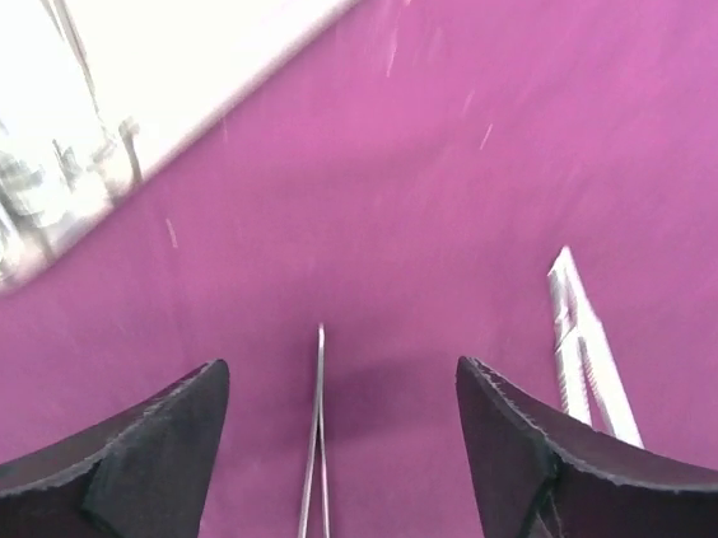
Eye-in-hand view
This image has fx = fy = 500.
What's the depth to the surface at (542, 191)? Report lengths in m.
0.205 m

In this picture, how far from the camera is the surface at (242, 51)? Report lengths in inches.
7.6 in

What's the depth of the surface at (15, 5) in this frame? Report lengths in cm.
18.4 cm

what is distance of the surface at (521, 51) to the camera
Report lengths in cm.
20.5 cm

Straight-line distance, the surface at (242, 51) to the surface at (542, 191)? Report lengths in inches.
5.2 in

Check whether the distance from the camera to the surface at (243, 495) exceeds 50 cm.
No

